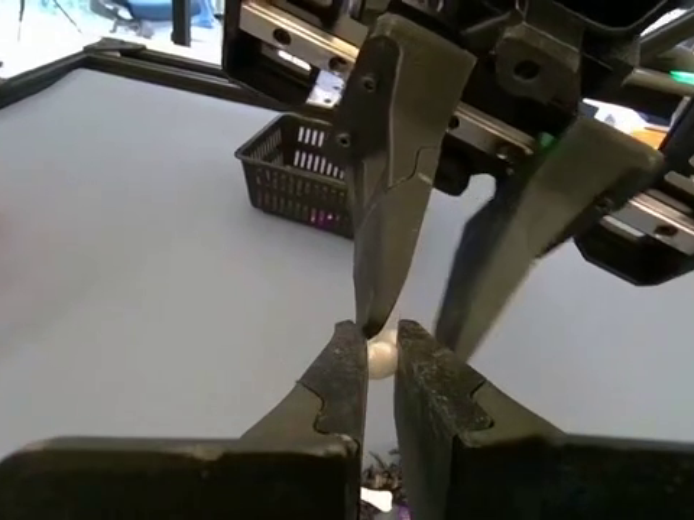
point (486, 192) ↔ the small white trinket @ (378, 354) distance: 17 in.
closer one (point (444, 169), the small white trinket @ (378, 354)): The small white trinket @ (378, 354).
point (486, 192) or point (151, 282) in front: Point (151, 282).
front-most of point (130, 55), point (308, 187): Point (308, 187).
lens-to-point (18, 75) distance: 19 in.
